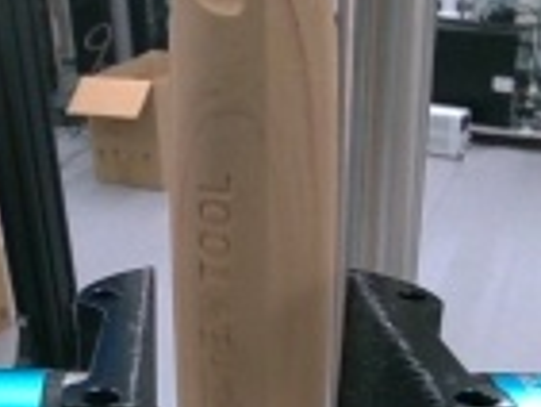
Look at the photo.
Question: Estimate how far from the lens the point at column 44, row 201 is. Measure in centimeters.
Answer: It's roughly 128.2 centimeters from the lens.

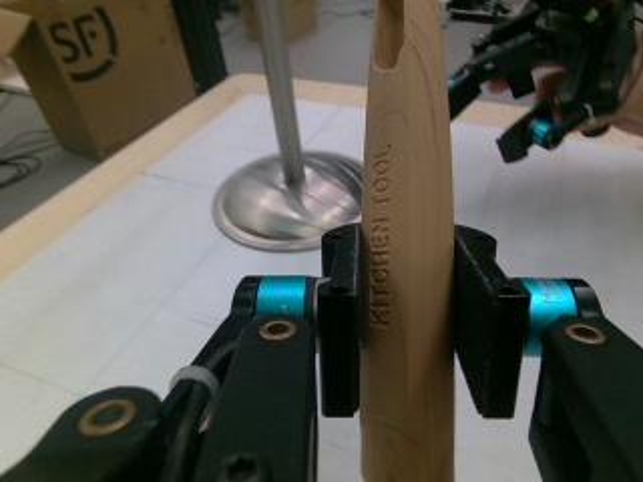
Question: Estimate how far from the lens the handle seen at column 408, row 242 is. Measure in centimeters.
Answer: It's roughly 8.2 centimeters from the lens.

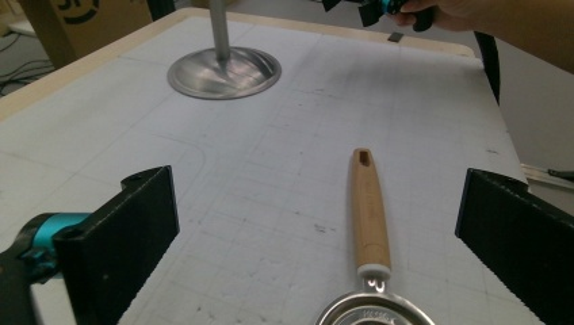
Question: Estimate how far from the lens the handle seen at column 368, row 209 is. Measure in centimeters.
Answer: It's roughly 20.7 centimeters from the lens.

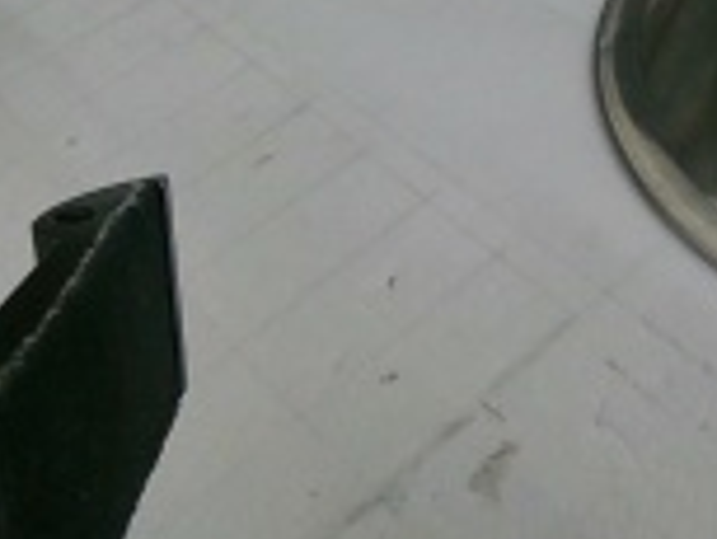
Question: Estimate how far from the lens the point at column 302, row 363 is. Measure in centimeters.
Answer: It's roughly 18.3 centimeters from the lens.

